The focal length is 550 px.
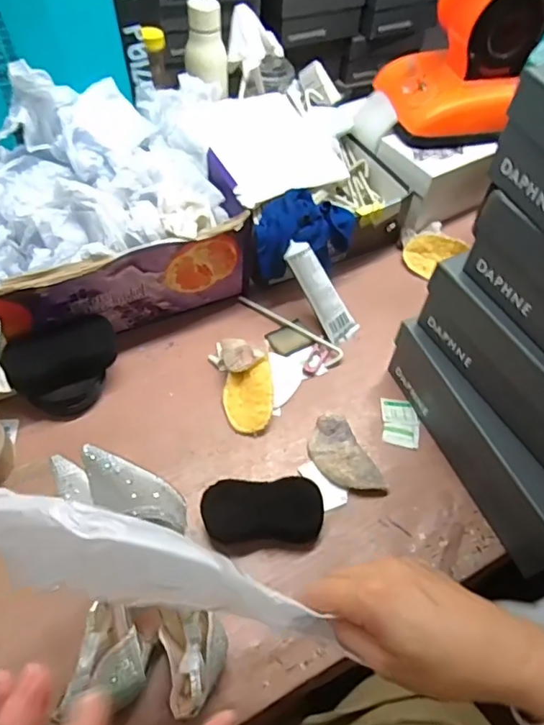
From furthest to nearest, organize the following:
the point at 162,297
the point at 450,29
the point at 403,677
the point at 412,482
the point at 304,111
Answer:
the point at 304,111, the point at 450,29, the point at 162,297, the point at 412,482, the point at 403,677

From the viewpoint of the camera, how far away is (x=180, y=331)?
0.751 meters

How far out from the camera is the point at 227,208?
71.6cm

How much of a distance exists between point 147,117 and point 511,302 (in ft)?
1.857

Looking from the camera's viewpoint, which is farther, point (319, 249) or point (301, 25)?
point (301, 25)

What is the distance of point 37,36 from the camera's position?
69.2 centimetres

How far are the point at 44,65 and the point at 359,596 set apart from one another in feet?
2.412

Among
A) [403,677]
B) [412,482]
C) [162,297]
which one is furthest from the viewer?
[162,297]

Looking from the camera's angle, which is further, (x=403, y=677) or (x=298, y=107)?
(x=298, y=107)

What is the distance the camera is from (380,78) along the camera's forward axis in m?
0.875

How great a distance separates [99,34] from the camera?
2.374 ft

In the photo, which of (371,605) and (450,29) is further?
(450,29)

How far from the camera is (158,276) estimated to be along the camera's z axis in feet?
2.263

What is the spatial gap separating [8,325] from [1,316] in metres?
0.014

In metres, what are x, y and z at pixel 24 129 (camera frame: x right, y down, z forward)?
(-0.303, -0.285, 0.684)

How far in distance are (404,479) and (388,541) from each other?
0.079 metres

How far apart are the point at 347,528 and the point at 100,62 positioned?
677 mm

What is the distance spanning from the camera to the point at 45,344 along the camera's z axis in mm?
644

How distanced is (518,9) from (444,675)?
82.9 cm

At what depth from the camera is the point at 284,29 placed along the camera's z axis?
3.289 feet

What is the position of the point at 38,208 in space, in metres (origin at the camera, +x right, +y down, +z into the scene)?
(-0.279, -0.185, 0.665)

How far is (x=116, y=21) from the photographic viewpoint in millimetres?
718

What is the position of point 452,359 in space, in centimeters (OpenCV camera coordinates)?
(20.2, -0.3, 61.4)
